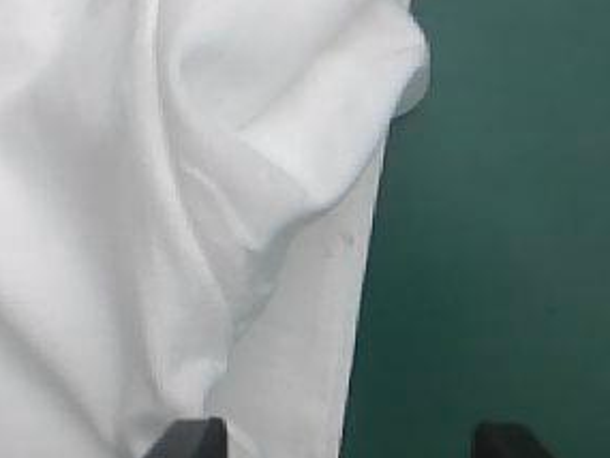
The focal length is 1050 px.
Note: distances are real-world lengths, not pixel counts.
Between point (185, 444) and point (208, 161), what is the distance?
0.396 ft

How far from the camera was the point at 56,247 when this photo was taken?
0.854ft

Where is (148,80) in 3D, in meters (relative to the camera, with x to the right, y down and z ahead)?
(-0.035, -0.033, 0.238)

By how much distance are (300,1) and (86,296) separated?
3.46 inches

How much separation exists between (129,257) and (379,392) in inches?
2.90

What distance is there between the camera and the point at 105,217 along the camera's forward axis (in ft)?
0.85

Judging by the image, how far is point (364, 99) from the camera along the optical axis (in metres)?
0.25

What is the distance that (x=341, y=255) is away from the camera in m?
0.27

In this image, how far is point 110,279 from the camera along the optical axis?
0.843ft

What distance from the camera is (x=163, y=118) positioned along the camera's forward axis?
232mm

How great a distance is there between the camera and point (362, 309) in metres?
0.27

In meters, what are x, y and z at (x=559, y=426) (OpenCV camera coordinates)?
(0.065, 0.050, 0.267)

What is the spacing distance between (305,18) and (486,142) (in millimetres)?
57

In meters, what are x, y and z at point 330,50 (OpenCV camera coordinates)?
(0.006, -0.042, 0.247)

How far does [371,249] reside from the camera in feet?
0.87

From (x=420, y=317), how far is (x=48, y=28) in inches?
4.61

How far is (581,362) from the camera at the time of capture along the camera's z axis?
266mm

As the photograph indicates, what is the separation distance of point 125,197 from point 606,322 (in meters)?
0.12
